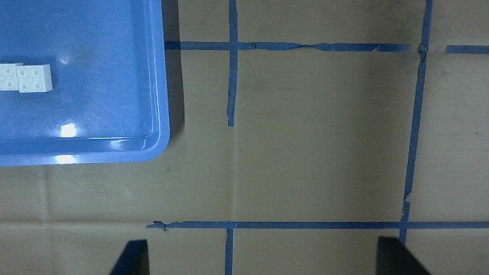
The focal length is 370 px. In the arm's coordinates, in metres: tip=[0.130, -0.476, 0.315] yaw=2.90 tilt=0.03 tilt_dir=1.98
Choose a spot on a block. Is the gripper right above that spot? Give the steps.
Block: at (35, 79)
Going straight down, the gripper lands at: (237, 121)
Error right in the image ≈ -0.241 m
Error up in the image ≈ 0.061 m
Image right, in the arm's axes = (cos(yaw), sin(yaw)) = (cos(2.90), sin(2.90)) = (-0.971, 0.239)
Image up, in the arm's axes = (-sin(yaw), cos(yaw)) = (-0.239, -0.971)
Move = error right × image right + error up × image up = -0.241 × (-0.971, 0.239) + 0.061 × (-0.239, -0.971) = (0.219, -0.117) m
Target = tip + move = (0.130, -0.476) + (0.219, -0.117) = (0.349, -0.593) m
Length of the move = √(0.219² + (-0.117)²) = 0.248 m
Lined up (within 0.02 m)? 0.248 ≥ 0.02, so no
